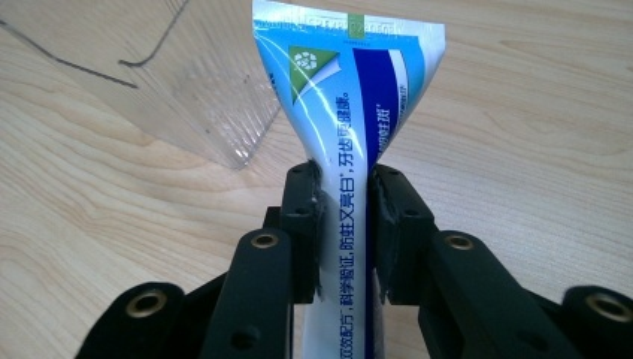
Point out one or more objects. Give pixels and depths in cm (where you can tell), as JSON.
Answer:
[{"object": "clear plastic box", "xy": [202, 97]}, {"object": "toothpaste tube", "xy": [351, 135], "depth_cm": 8.9}]

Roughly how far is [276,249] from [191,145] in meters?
0.164

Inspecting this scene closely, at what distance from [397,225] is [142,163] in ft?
0.723

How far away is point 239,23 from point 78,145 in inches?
7.33

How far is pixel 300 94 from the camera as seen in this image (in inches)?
3.51

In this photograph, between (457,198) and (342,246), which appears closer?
(342,246)

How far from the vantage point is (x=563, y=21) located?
22.6 centimetres

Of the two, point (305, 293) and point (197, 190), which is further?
point (197, 190)

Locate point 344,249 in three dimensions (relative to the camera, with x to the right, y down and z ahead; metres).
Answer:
(0.008, 0.019, 0.090)

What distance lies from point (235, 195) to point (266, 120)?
55 mm

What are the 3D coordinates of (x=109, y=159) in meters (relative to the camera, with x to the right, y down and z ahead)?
(-0.157, -0.015, 0.245)

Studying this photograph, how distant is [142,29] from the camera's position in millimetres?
225

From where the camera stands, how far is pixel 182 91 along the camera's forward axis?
14.5cm

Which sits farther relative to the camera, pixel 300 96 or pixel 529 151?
pixel 529 151

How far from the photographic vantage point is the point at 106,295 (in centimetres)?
20.2

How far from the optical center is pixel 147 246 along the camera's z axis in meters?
0.211

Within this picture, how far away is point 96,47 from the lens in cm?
20.1

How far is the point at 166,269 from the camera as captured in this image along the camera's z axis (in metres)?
0.201
